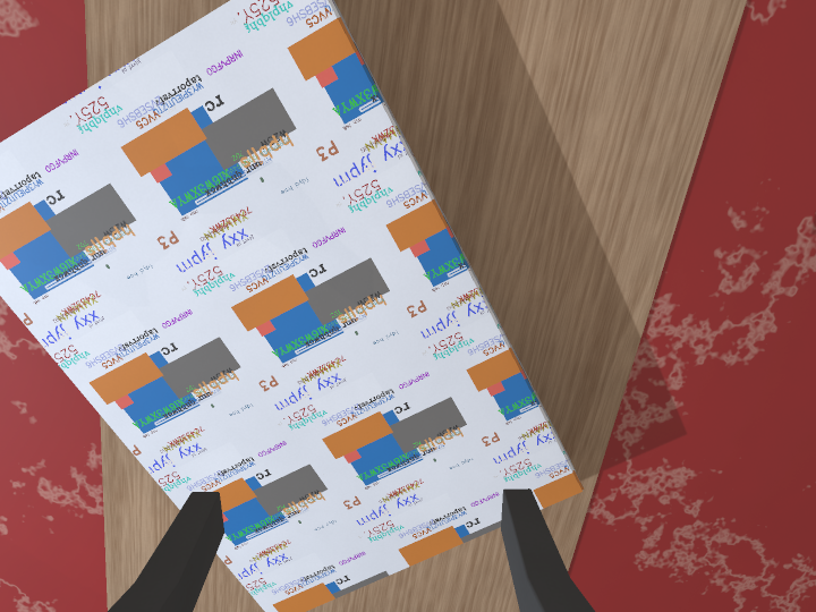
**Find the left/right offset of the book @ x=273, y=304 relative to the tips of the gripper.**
3.7 cm to the left

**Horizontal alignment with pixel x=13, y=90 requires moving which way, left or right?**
Left

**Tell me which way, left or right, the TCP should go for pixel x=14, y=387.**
Left

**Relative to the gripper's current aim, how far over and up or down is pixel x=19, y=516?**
17.3 cm to the left, then 9.2 cm down

